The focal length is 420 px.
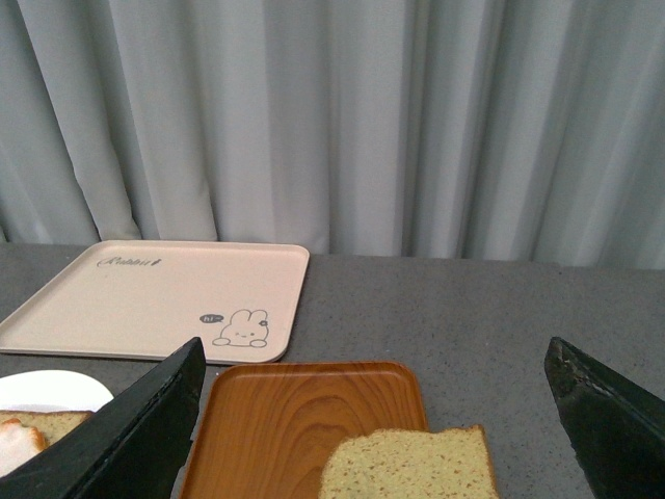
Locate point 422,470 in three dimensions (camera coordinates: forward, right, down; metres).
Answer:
(0.339, 0.074, 0.178)

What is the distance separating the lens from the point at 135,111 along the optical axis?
1.857 feet

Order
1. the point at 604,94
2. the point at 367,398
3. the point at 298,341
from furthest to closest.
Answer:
the point at 604,94, the point at 298,341, the point at 367,398

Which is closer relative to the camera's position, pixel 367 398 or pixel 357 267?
pixel 367 398

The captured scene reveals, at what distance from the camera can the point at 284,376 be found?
18.14 inches

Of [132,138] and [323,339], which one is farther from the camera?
[132,138]

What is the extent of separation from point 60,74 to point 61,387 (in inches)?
15.81

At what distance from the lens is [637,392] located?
0.255ft

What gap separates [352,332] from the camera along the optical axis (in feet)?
1.736

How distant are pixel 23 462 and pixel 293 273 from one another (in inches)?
15.46

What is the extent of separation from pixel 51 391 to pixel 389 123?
1.696ft

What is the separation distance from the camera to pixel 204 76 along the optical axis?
573mm

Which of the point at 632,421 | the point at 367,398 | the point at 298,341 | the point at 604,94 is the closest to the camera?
the point at 632,421

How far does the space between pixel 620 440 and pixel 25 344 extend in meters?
0.620

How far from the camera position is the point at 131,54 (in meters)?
0.526

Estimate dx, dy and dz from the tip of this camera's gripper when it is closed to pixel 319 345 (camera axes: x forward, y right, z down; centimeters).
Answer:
(40.9, -2.5, 9.0)

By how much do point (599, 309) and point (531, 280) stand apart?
3.84 inches

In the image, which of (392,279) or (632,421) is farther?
(392,279)

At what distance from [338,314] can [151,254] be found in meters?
0.351

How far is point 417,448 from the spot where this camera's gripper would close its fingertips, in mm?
301

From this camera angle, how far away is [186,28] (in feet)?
1.755

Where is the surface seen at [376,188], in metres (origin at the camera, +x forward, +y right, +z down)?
(0.637, 0.067, -0.101)

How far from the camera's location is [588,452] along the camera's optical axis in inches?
3.31

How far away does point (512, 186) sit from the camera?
628 mm

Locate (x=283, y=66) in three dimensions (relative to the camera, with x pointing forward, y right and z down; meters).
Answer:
(0.538, -0.065, -0.246)

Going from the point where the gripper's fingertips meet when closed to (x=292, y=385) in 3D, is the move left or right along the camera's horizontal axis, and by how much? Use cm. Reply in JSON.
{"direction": "left", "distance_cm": 5.2}

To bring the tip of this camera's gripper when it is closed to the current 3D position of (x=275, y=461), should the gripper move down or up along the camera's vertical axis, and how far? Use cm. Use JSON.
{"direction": "down", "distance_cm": 16.6}
